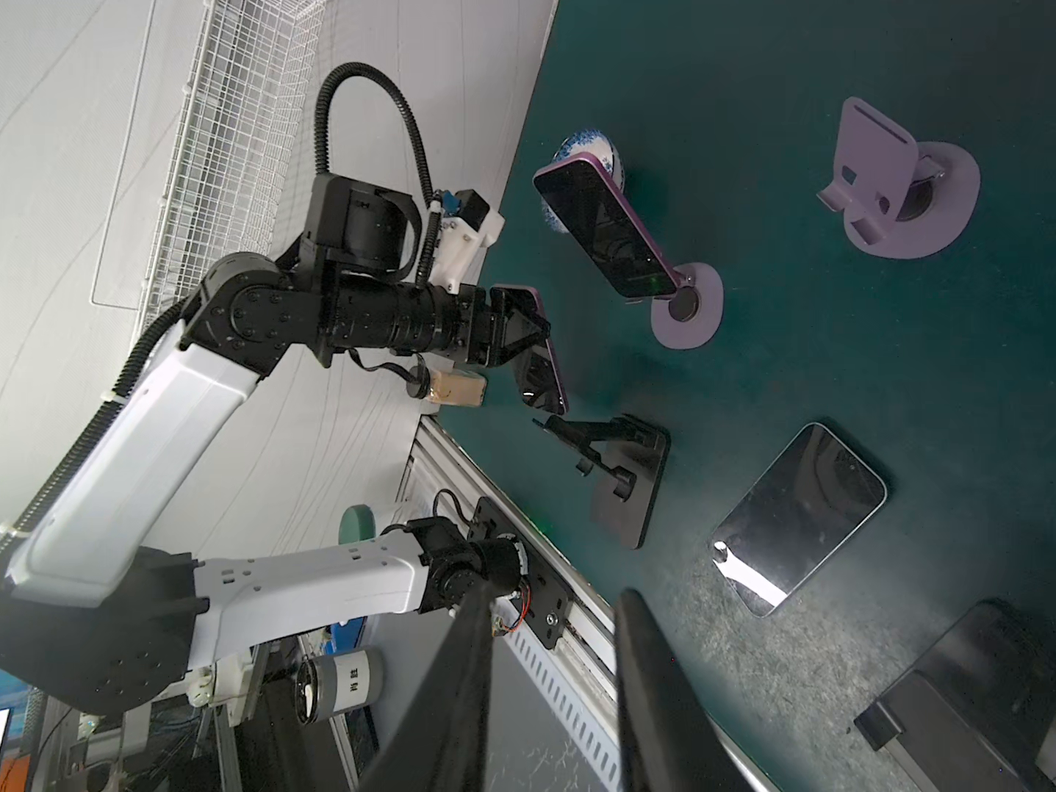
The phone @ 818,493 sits 0.386 m from the camera.
